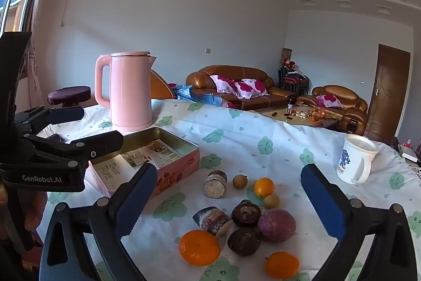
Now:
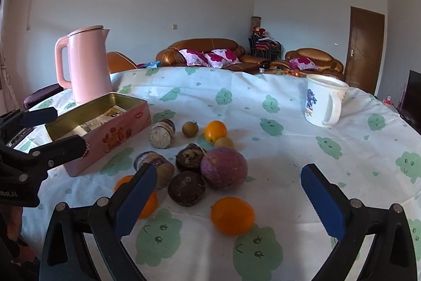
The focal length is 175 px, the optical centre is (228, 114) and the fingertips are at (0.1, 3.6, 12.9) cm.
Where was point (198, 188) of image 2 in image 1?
[256, 243]
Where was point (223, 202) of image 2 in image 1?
[277, 255]
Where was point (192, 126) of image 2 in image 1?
[243, 179]
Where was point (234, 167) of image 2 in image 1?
[288, 228]
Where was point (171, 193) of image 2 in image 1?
[232, 245]
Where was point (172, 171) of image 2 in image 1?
[230, 225]
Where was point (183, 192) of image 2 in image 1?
[244, 246]
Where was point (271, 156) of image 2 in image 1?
[310, 213]
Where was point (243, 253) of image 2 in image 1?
out of view
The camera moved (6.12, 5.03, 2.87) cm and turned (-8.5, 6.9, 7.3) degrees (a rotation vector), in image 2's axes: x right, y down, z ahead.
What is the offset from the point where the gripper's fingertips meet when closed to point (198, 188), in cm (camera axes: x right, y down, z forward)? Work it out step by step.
In image 1: (256, 243)
Lens distortion: too large to triangulate
Depth by eye ≈ 16.3 cm
Right of the camera ≈ -3.1 cm
Down from the camera ≈ 7.5 cm
Offset = (right, down, depth) - fingertips = (-3.1, 7.5, 16.3) - (0.1, 3.6, 12.9) = (-3.2, 3.9, 3.4) cm
Would the fingertips close on that exact spot? no
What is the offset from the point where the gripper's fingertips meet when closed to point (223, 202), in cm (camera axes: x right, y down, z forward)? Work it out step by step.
In image 1: (277, 255)
Lens distortion: too large to triangulate
Depth by eye ≈ 14.4 cm
Right of the camera ≈ -0.4 cm
Down from the camera ≈ 8.0 cm
Offset = (right, down, depth) - fingertips = (-0.4, 8.0, 14.4) - (0.1, 3.6, 12.9) = (-0.5, 4.4, 1.5) cm
Would the fingertips close on that exact spot? no
